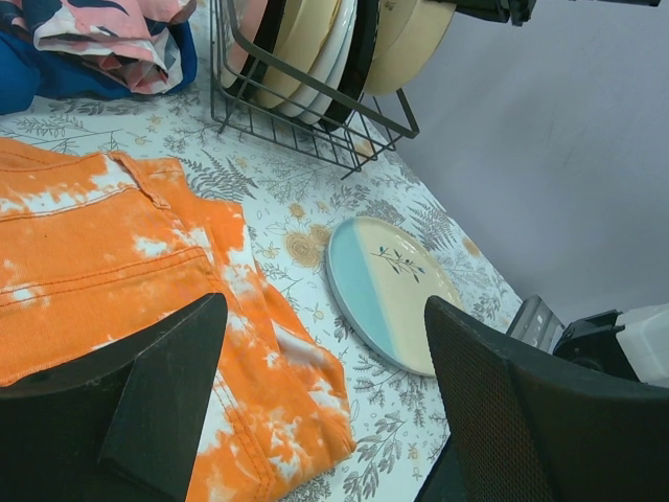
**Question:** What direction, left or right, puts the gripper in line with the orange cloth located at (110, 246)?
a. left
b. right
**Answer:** a.

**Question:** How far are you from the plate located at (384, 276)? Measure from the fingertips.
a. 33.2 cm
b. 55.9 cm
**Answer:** a.

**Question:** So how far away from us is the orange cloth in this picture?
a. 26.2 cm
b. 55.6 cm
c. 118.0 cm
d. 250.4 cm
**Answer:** a.

